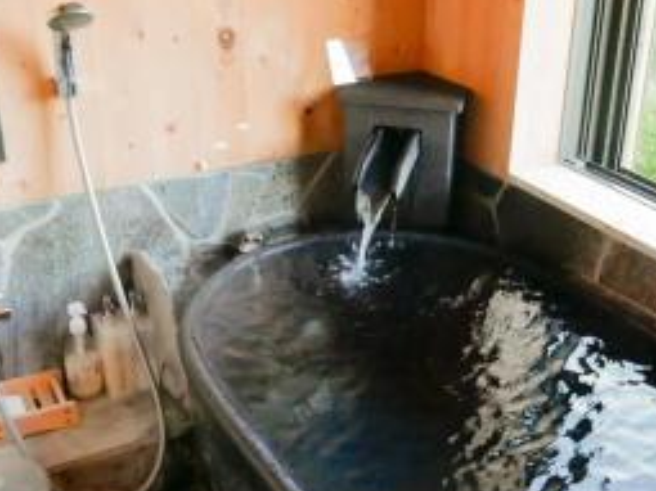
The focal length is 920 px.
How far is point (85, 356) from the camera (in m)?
2.674
